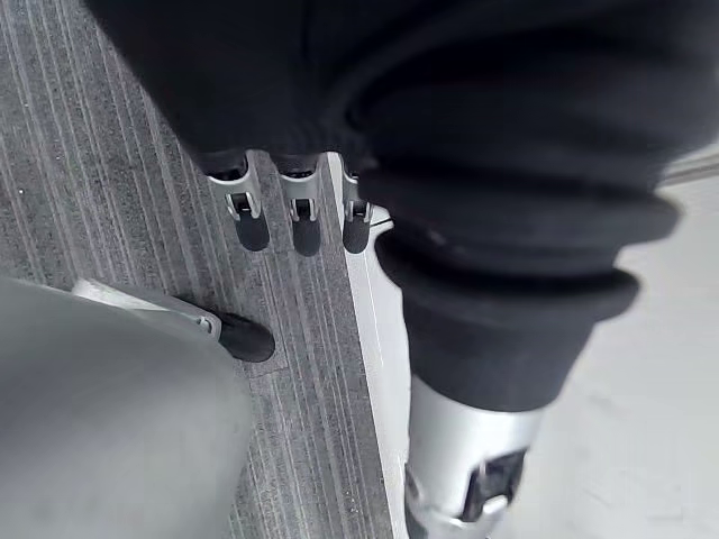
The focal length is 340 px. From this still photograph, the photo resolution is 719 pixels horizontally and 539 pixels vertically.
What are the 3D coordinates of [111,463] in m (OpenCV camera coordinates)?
(-0.085, 0.063, 0.111)

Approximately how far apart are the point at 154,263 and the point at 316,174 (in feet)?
1.57

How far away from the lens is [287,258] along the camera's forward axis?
0.60 metres

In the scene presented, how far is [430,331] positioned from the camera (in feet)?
0.21

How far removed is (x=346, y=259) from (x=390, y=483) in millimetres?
496

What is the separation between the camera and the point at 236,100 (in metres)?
0.07

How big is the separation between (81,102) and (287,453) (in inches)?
25.42

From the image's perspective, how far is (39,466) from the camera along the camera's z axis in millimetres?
92

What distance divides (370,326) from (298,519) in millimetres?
413

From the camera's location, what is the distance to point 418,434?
0.256 feet

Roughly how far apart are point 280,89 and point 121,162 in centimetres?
56.5

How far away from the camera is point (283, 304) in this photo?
0.61 metres

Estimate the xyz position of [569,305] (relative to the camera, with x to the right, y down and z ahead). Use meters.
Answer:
(0.034, 0.005, 0.058)

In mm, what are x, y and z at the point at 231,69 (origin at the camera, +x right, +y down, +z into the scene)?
(-24, -36, 60)

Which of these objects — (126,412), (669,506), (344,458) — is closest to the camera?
(126,412)

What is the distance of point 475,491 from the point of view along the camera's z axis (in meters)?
0.07

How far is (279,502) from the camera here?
0.65m

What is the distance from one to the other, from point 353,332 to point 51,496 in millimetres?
585

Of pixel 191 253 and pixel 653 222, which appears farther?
pixel 191 253

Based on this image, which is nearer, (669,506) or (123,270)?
(669,506)

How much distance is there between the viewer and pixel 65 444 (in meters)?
0.10

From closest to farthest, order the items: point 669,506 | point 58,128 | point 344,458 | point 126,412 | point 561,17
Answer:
point 561,17 → point 126,412 → point 669,506 → point 58,128 → point 344,458
